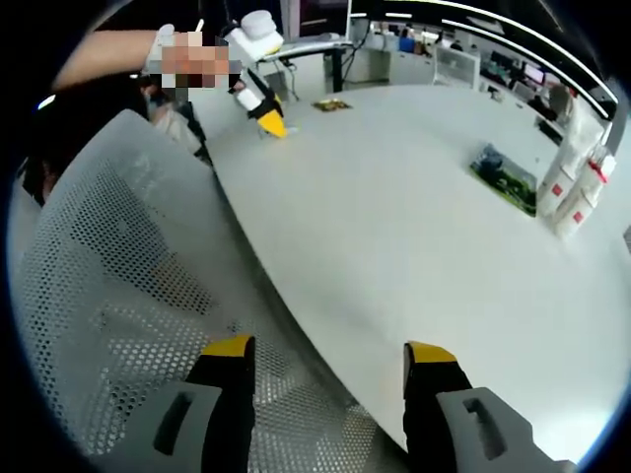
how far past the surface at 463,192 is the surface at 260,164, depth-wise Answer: 1.6 inches
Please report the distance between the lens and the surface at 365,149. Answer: 9.6 inches
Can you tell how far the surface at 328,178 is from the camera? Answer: 8.4 inches
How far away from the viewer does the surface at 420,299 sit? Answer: 5.5 inches
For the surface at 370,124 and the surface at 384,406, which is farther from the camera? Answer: The surface at 370,124
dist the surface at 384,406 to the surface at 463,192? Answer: 8.9 inches
